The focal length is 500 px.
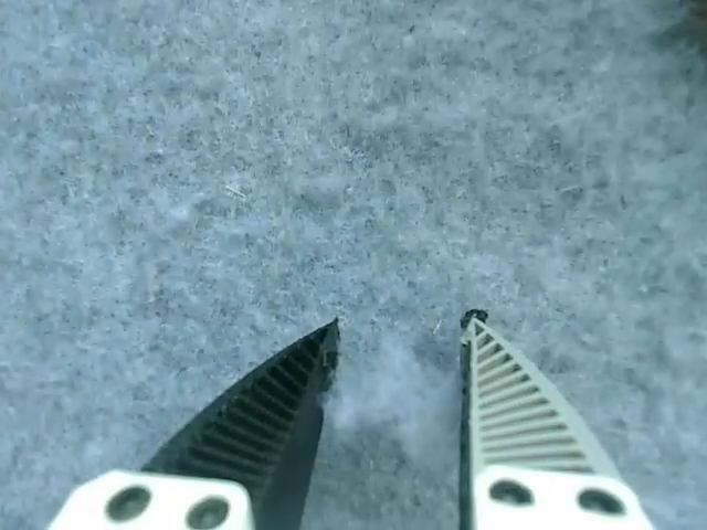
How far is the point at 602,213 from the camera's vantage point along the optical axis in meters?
0.126

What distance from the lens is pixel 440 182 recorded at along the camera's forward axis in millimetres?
132

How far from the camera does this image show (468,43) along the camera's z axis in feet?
0.433

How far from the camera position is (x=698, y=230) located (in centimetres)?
12.3

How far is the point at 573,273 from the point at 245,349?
88mm

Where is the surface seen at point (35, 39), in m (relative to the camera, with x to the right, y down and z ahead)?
(-0.094, -0.067, 0.148)

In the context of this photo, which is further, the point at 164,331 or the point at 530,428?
the point at 164,331

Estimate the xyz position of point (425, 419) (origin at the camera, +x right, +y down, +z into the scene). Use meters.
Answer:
(0.019, 0.040, 0.130)

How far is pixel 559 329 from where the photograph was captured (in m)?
0.126

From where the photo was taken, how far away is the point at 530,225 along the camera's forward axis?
0.128m

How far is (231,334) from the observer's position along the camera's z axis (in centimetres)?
13.7

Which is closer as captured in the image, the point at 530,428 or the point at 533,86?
the point at 530,428

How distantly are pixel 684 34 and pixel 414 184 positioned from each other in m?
0.077

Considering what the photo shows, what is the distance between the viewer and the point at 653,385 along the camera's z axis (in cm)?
12.3

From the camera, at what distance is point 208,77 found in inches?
5.53

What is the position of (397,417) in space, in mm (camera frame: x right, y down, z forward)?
(12, 40, 131)

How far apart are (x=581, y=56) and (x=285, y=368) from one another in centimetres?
10.7

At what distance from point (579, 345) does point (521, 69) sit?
7.2 centimetres

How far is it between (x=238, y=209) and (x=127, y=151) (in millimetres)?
37

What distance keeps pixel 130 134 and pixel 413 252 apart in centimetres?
8.7
